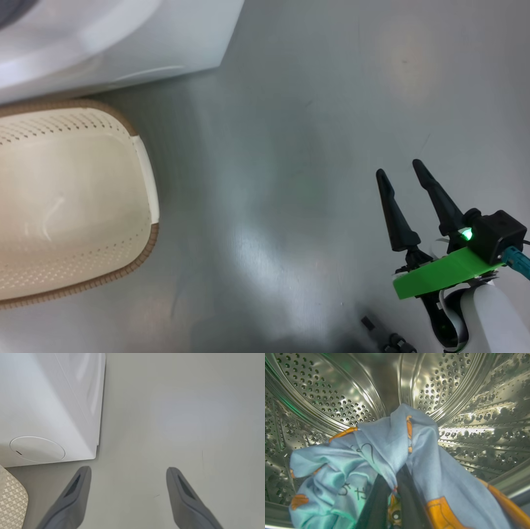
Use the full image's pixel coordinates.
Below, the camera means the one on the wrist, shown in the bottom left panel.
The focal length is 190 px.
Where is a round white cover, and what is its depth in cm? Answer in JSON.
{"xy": [37, 449], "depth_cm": 39.1}
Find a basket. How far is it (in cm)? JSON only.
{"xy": [3, 487], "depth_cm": 33.0}
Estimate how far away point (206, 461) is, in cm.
39.3
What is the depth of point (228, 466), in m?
0.378
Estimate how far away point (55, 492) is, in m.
0.423
